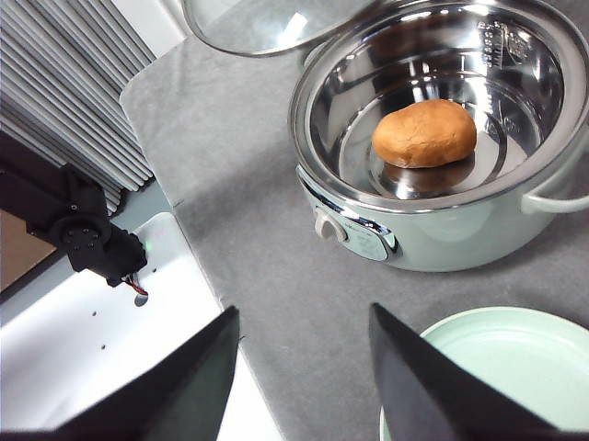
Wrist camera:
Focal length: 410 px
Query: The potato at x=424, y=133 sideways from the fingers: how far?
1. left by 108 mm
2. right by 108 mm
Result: 2. right by 108 mm
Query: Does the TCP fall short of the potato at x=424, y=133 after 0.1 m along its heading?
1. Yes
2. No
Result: 1. Yes
